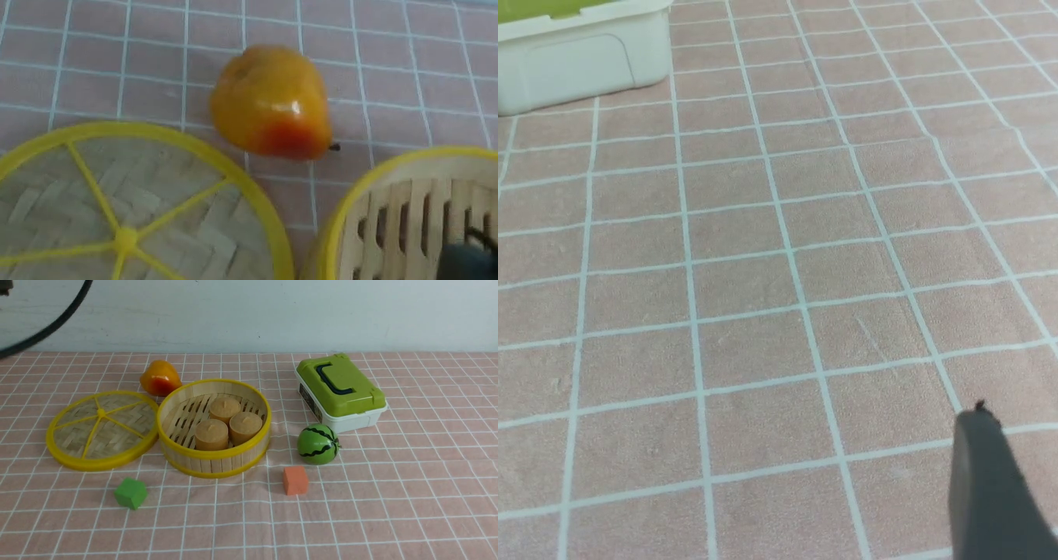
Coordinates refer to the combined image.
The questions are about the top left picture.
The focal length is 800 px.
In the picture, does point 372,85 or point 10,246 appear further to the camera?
point 372,85

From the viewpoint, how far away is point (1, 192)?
0.489 metres

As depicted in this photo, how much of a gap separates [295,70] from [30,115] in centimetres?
18.9

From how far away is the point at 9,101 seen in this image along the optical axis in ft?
1.827

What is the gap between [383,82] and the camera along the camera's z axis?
65.2cm

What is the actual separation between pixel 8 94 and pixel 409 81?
0.317 m

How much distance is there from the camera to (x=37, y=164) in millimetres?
507

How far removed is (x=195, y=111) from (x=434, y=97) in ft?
0.652

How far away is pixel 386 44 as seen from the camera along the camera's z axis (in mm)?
677

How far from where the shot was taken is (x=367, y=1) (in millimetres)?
702

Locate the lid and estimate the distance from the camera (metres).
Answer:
(113, 269), 0.478 metres

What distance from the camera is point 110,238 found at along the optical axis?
489 millimetres

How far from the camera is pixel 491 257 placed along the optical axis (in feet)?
0.371

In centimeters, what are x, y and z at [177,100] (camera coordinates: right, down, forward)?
(-5.4, -2.9, 59.3)

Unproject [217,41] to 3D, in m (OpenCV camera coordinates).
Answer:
(-0.025, -0.079, 0.636)

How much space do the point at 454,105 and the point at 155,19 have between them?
24.9 centimetres

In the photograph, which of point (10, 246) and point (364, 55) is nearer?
point (10, 246)
